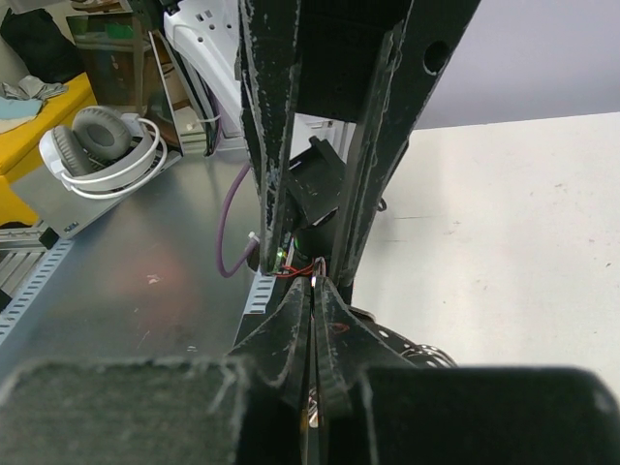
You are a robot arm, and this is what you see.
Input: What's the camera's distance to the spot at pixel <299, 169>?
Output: Around 440 mm
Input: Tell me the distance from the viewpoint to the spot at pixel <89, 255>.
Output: Around 638 mm
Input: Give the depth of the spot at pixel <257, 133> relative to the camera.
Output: Around 134 mm
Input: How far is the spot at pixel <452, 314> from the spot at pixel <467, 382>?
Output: Around 429 mm
